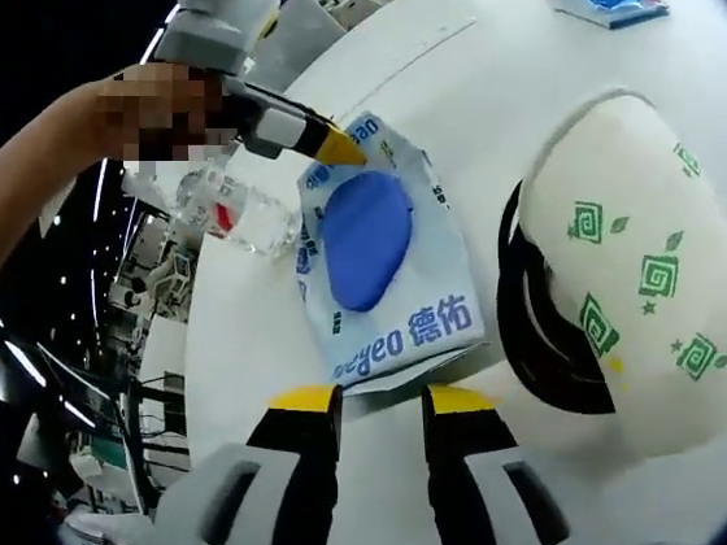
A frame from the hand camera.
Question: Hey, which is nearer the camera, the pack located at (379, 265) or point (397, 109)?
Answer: The pack located at (379, 265)

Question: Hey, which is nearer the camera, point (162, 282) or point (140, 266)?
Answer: Point (162, 282)

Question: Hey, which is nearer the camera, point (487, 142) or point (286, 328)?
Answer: Point (487, 142)

